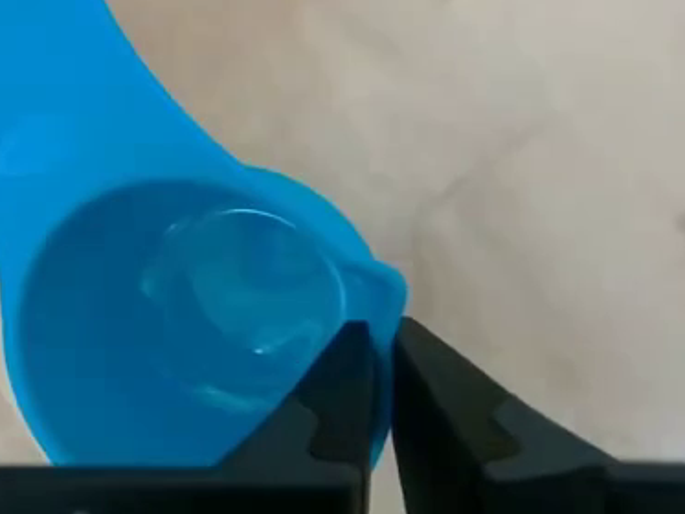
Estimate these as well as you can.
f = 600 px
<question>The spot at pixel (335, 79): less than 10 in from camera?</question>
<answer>Yes</answer>
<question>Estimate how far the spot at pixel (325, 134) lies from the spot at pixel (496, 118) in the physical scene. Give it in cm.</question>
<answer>Estimated: 5 cm.</answer>
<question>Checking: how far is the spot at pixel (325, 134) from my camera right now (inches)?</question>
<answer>About 7 in.</answer>
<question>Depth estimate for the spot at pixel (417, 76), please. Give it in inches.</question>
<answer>Its depth is about 7 in.</answer>
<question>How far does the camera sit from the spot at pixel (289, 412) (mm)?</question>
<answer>The spot at pixel (289, 412) sits about 70 mm away.</answer>
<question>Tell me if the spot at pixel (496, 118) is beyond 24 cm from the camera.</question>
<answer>No</answer>
